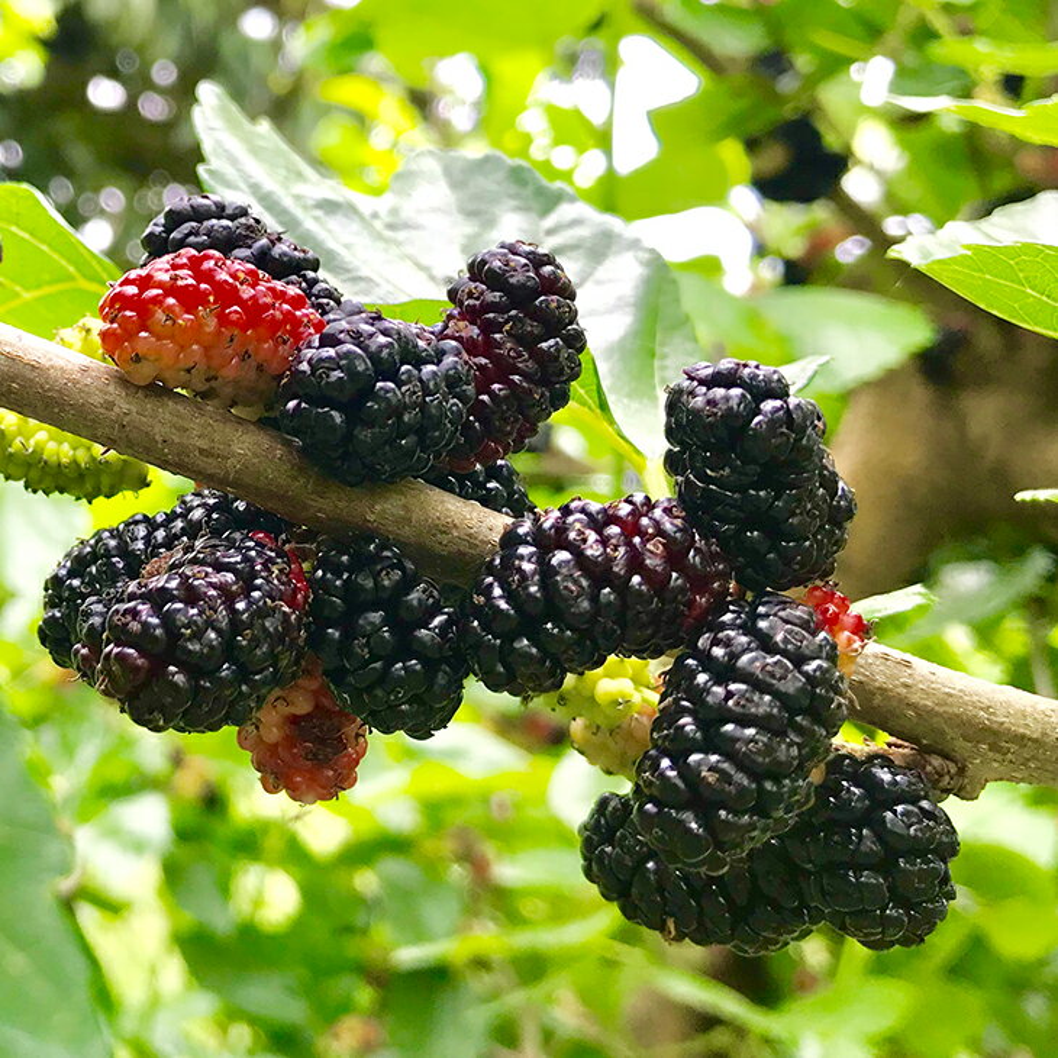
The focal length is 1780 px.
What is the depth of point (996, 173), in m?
0.319
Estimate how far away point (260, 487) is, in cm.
14.6
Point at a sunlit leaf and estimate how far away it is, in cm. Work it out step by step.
Location: (845, 331)
Endpoints: (754, 306), (926, 345)
Span in pixels = √((926 − 754)² + (345 − 306)²) = 176 px
True span ≈ 2.8 cm
Depth = focal length × true span / span in pixels = 1780 × 2.8 / 176 = 28.3 cm
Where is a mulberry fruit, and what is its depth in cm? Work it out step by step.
Location: (739, 732)
Endpoints: (679, 865), (800, 605)
Span in pixels = √((800 − 679)² + (865 − 605)²) = 287 px
True span ≈ 2.3 cm
Depth = focal length × true span / span in pixels = 1780 × 2.3 / 287 = 14.3 cm
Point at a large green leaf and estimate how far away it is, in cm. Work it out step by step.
Location: (457, 229)
Endpoints: (196, 125), (696, 347)
Span in pixels = √((696 − 196)² + (347 − 125)²) = 547 px
True span ≈ 6.0 cm
Depth = focal length × true span / span in pixels = 1780 × 6.0 / 547 = 19.5 cm
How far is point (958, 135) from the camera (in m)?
0.320
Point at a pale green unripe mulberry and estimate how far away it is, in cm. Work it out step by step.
Location: (606, 692)
Endpoints: (539, 703), (655, 680)
Span in pixels = √((655 − 539)² + (703 − 680)²) = 118 px
True span ≈ 1.1 cm
Depth = focal length × true span / span in pixels = 1780 × 1.1 / 118 = 16.6 cm
